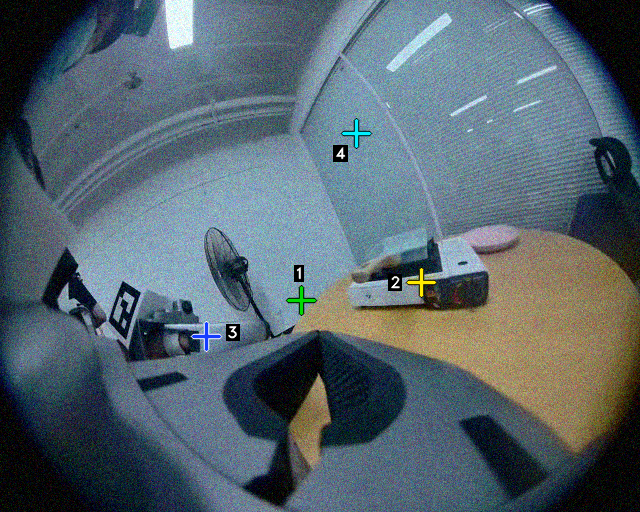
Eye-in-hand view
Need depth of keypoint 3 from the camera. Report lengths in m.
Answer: The camera is 0.096 m from keypoint 3.
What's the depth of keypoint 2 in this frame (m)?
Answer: It's roughly 0.282 m from the lens.
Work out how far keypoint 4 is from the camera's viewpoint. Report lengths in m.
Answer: The camera is 1.040 m from keypoint 4.
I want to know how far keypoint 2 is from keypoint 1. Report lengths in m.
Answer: Straight line: 1.583 m.
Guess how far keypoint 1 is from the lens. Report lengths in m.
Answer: It's about 1.727 m away.
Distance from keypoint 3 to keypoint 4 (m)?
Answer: I get 1.489 m.
